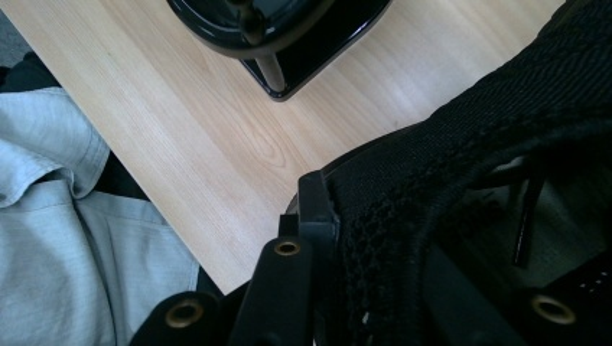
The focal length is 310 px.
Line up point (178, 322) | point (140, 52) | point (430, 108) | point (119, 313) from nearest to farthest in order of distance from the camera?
point (178, 322) → point (430, 108) → point (140, 52) → point (119, 313)

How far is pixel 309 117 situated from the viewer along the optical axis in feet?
0.954

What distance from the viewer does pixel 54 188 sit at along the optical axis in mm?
307

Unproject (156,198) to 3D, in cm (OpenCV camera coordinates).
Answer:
(-14.1, 2.4, 29.7)

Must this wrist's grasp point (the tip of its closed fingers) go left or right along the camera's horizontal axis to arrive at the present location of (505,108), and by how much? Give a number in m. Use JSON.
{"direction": "right", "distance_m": 0.033}

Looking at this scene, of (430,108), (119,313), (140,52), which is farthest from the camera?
(119,313)

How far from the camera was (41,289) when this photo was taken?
28.1cm

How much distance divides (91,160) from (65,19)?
0.149 m

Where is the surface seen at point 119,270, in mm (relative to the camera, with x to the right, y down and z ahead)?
(-204, 107, 341)

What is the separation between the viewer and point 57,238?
0.302 m

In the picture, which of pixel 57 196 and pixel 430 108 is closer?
pixel 430 108

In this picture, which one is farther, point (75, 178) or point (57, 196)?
point (75, 178)

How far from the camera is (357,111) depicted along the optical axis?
28.8 centimetres

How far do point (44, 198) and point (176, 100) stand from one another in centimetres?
16.0

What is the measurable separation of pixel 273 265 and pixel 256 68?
9.99 inches

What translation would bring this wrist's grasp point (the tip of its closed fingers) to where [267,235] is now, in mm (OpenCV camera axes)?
(-43, 51, 174)

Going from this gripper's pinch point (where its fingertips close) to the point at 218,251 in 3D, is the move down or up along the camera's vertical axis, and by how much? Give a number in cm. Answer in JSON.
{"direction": "down", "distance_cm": 6.6}

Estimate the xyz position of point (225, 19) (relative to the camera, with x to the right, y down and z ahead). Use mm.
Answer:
(-48, -94, 190)

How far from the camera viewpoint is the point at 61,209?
1.009 ft

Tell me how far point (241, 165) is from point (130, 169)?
0.358 feet

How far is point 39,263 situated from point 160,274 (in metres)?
0.108

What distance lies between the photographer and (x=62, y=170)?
318 mm

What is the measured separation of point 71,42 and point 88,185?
14.8 cm

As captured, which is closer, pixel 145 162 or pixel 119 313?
pixel 145 162

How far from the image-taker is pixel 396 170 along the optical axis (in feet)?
0.257

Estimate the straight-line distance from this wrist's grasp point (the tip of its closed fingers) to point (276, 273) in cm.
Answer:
5.1

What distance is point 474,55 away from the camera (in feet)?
0.928
